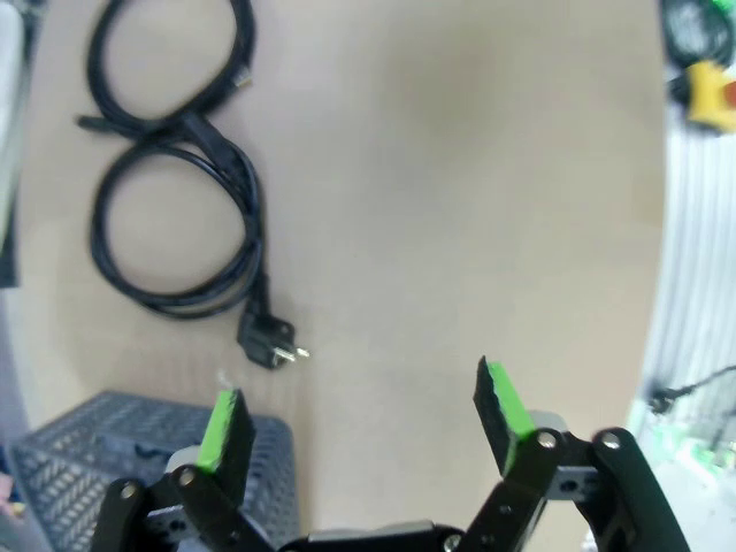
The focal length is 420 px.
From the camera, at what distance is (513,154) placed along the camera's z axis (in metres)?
0.282

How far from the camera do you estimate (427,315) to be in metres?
0.305

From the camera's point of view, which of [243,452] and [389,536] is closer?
[389,536]

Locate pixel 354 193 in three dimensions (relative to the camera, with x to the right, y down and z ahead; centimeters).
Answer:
(-1.0, -6.3, 29.2)

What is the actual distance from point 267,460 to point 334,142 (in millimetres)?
229

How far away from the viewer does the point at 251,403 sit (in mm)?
325

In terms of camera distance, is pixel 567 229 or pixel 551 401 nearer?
pixel 567 229

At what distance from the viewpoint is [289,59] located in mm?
276

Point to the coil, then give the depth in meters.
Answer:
[174,303], 0.294 meters

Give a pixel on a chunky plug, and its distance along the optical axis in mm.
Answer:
(268,344), 284 mm

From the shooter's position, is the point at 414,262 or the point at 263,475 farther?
the point at 414,262

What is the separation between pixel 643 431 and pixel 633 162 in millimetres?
397

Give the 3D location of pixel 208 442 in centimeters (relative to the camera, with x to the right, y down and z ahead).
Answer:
(-4.5, 4.5, 10.6)

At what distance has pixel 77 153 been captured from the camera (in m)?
0.293

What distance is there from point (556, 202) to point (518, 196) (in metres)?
0.031

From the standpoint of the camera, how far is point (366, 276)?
0.991 feet

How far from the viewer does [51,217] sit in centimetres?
30.4

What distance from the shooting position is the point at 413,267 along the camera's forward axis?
29.9 centimetres

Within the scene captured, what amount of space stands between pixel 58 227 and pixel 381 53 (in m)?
0.318
